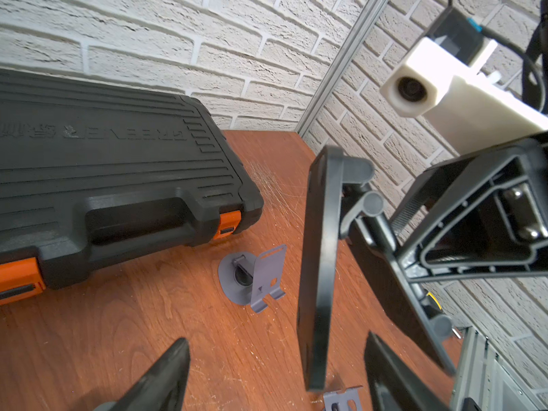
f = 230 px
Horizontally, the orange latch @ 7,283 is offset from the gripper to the left.
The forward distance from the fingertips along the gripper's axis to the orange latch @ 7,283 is 8.7 cm.
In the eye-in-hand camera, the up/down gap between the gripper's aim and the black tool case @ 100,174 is 0.3 cm up.
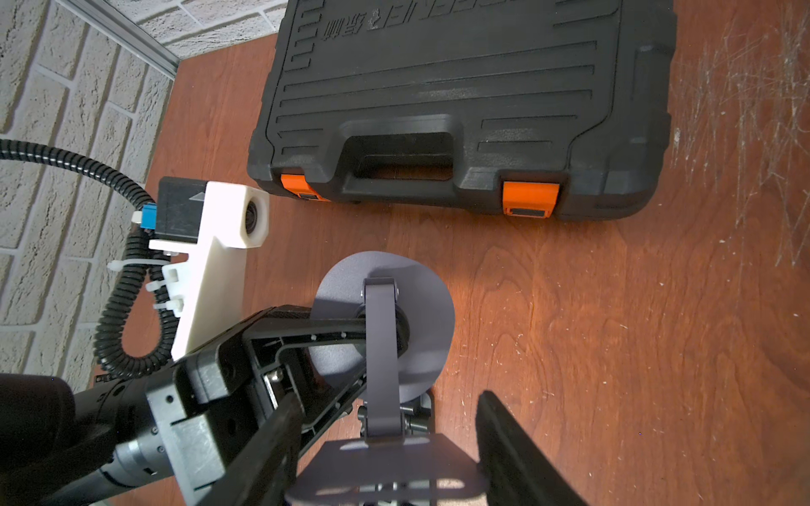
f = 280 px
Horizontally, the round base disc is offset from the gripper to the right.
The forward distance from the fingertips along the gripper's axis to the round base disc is 5.5 cm.
